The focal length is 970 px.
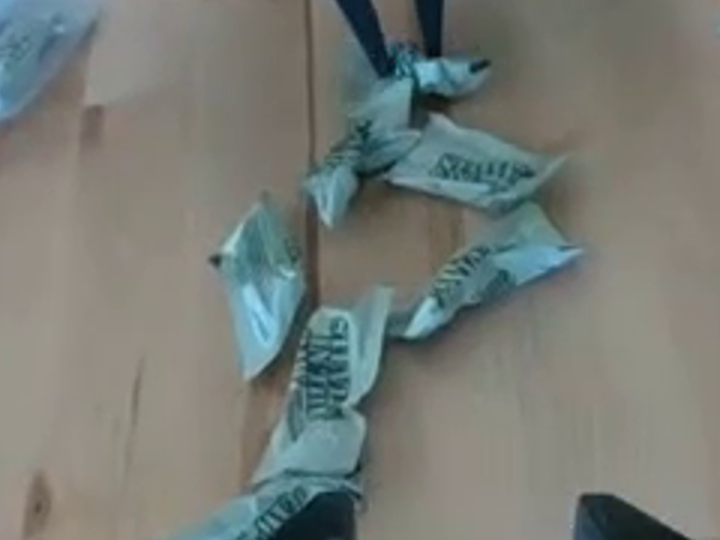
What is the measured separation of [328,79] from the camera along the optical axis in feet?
1.088

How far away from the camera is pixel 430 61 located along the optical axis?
0.995 ft

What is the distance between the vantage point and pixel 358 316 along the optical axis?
0.851 feet

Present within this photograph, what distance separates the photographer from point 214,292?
0.962 ft

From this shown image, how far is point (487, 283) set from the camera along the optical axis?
25.8 cm

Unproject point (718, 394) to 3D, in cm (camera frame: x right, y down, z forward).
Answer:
(8.7, 3.0, 23.1)

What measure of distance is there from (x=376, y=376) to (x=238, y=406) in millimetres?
40

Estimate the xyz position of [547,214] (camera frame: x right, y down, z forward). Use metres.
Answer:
(0.053, -0.015, 0.275)

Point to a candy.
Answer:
(268, 514)

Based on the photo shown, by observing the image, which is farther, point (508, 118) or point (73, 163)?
point (73, 163)

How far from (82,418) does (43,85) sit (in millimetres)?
148

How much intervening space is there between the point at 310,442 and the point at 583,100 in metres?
0.134

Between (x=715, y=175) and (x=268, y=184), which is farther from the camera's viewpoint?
(x=268, y=184)

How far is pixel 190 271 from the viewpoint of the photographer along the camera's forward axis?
301 millimetres

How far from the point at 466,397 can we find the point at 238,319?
0.237ft

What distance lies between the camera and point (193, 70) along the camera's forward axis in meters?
0.354

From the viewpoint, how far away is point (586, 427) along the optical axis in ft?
0.773

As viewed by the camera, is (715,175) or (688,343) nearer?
(688,343)
